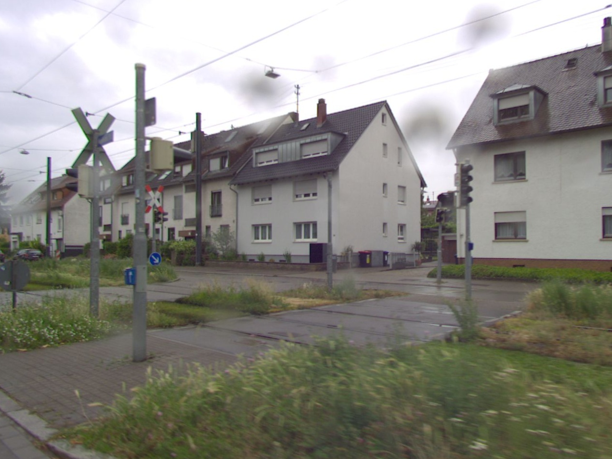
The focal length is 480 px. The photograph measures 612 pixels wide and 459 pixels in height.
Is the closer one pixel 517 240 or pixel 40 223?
pixel 517 240

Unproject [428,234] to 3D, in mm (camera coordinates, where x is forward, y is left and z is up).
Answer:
(57414, -14946, -637)

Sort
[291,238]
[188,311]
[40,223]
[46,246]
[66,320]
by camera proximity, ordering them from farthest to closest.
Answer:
1. [40,223]
2. [46,246]
3. [291,238]
4. [188,311]
5. [66,320]

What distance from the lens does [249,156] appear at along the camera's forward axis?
39273 millimetres

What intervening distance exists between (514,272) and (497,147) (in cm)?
649

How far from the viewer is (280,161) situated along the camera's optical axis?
115 ft

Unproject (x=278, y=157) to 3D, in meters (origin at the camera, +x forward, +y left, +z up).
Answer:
(35.63, 2.00, 5.15)

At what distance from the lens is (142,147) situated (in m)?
6.28

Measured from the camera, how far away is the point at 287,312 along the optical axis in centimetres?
1118

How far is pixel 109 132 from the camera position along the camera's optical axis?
1028 centimetres

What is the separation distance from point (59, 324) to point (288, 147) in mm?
27506

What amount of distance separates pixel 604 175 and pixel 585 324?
13.5 m

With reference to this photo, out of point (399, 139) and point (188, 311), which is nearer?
point (188, 311)

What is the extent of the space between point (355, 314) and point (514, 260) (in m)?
14.2

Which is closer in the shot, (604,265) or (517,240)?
(604,265)

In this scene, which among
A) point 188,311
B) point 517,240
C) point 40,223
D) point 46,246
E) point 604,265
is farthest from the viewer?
point 40,223

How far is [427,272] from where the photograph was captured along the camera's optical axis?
2667cm

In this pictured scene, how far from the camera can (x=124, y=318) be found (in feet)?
32.3

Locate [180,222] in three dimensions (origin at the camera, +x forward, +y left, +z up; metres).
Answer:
(43.50, 10.96, 0.56)

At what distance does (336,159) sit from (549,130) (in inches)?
533

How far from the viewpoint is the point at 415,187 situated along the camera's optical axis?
36483 millimetres

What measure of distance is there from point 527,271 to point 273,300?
13.0 meters

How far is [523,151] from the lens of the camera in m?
21.8
